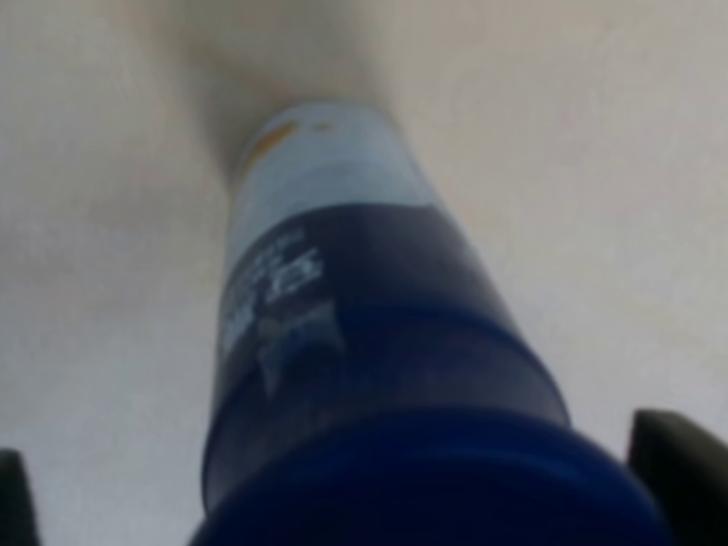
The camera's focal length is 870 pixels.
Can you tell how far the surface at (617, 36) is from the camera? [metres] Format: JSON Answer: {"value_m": 0.243}
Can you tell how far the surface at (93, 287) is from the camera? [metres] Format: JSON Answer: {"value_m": 0.250}
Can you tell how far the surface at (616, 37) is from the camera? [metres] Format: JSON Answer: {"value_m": 0.243}
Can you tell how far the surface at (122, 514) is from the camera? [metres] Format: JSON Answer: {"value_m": 0.276}
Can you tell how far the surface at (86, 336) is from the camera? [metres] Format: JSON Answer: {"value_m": 0.255}
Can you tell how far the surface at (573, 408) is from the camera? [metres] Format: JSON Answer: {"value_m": 0.283}
